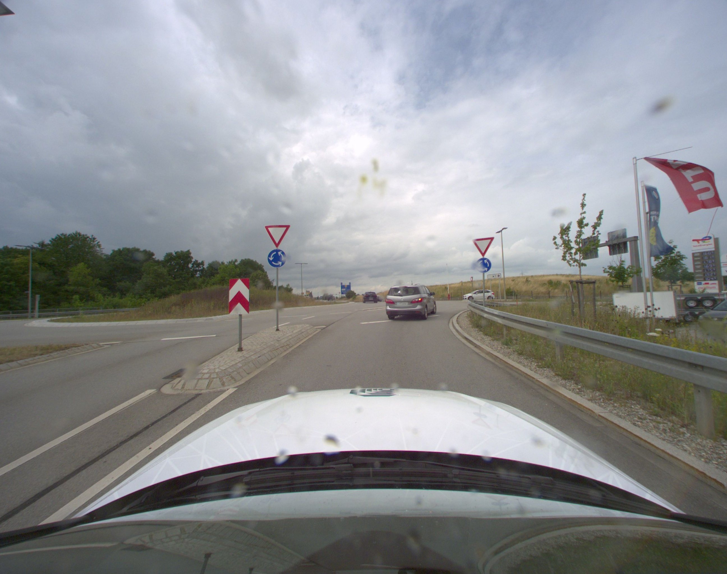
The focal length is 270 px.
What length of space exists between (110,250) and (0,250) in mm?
14936

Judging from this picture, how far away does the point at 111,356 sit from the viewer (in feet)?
21.2

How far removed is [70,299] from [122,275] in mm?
11267

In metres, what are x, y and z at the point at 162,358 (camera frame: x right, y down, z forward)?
(-4.62, 1.61, 6.11)

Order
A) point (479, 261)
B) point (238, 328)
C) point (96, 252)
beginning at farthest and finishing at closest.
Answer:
1. point (96, 252)
2. point (238, 328)
3. point (479, 261)

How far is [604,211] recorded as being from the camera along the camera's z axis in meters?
10.0

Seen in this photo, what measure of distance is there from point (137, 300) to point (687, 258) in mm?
67675

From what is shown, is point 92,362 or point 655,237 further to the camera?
point 655,237

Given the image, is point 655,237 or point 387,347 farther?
point 655,237

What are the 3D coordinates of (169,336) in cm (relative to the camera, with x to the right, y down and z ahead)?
(-678, 172, 928)

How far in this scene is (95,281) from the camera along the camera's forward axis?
162ft

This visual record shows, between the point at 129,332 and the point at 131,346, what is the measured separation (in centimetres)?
460

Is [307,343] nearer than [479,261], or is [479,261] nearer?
[307,343]

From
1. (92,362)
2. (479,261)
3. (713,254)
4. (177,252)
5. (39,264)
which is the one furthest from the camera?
(177,252)

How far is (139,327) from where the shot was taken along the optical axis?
42.3ft

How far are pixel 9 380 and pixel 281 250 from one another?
5.86 meters

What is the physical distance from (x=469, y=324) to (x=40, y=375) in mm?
10732

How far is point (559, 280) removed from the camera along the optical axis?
53832 millimetres

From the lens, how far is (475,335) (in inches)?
307

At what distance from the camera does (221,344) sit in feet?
24.7

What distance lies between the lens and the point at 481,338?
7207mm

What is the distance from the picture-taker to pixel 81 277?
155 ft

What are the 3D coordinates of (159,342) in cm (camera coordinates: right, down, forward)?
(-619, 168, 805)
